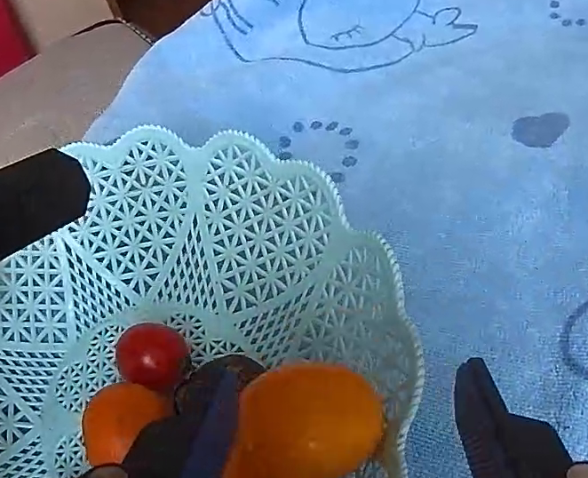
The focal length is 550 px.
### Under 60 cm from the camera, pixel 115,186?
yes

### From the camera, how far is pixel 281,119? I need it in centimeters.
approximately 31.8 cm

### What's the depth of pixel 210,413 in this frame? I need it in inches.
approximately 3.9 in

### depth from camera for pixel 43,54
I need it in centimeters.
approximately 216.0 cm

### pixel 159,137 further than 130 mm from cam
yes

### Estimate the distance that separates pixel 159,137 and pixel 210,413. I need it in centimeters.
approximately 15.6 cm

